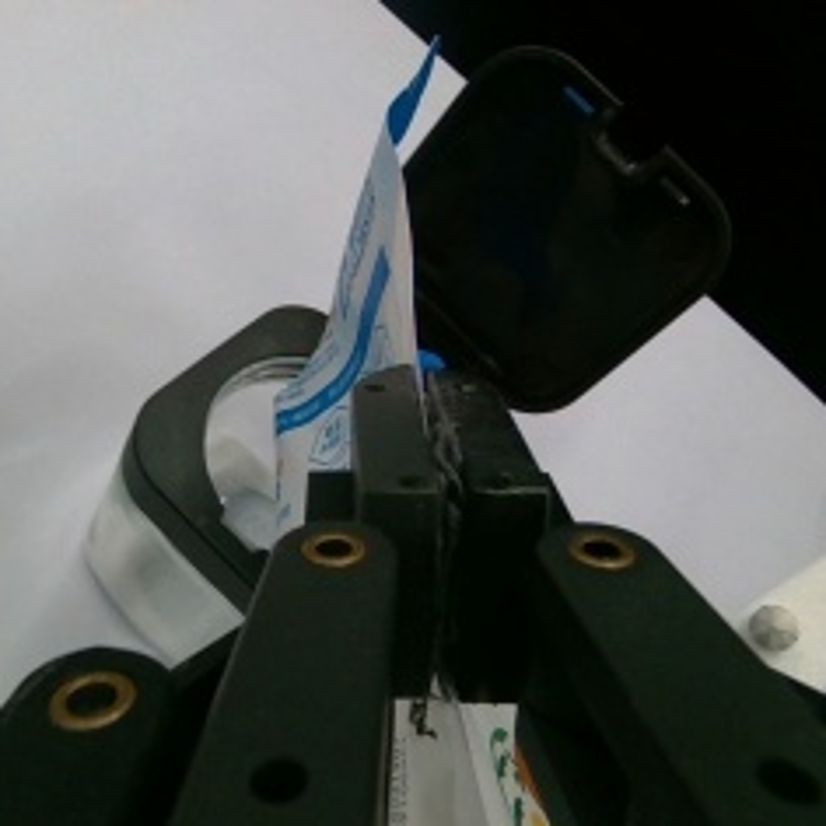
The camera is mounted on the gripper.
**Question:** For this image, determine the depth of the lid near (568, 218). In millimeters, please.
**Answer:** about 182 millimetres

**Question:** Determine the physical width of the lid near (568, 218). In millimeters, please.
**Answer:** about 75 millimetres

